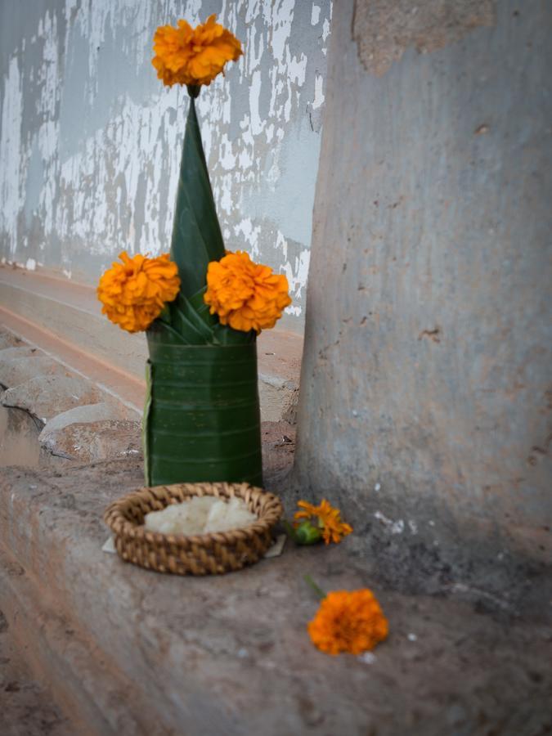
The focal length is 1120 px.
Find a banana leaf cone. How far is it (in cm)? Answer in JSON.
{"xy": [199, 356], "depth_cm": 64.1}
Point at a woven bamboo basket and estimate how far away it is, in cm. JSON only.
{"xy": [192, 546], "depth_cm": 55.6}
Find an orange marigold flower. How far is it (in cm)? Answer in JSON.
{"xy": [193, 52], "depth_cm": 64.1}
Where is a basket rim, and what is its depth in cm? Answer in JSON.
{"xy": [182, 540], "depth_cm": 55.5}
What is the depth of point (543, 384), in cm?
55.3
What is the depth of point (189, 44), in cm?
64.2
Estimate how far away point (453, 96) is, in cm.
56.6
